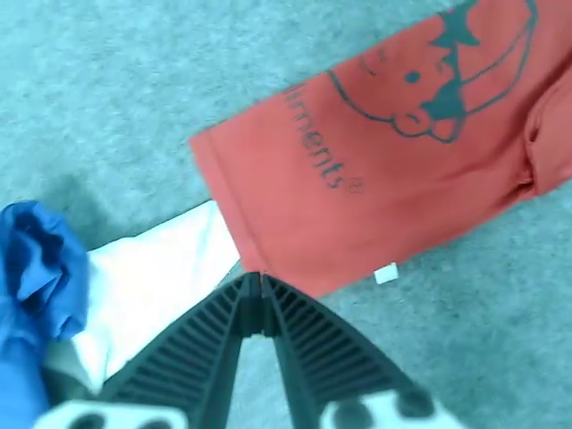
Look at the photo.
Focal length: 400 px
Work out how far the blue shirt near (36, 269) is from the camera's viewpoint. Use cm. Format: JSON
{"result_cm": 25.8}
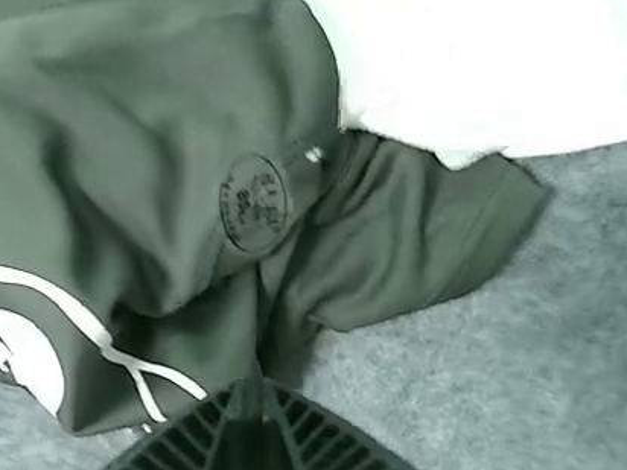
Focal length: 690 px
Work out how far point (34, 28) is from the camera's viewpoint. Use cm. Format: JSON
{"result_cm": 21.9}
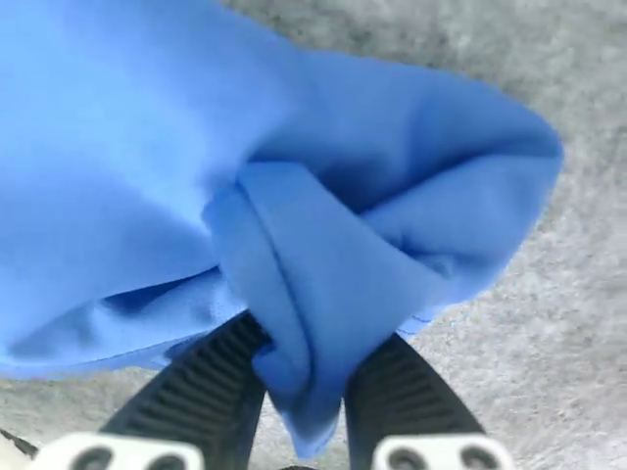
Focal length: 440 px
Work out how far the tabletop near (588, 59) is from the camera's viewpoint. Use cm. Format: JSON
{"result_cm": 12.1}
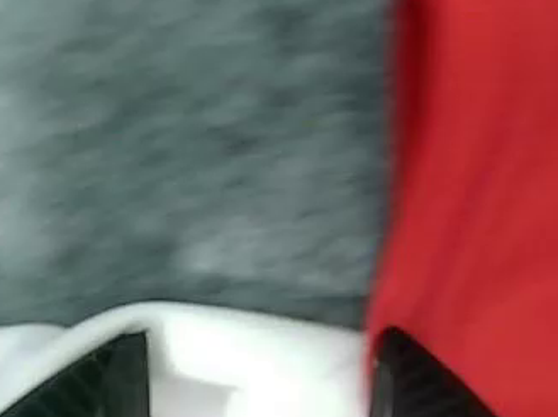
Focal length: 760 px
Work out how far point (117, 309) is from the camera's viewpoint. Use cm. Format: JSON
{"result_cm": 12.2}
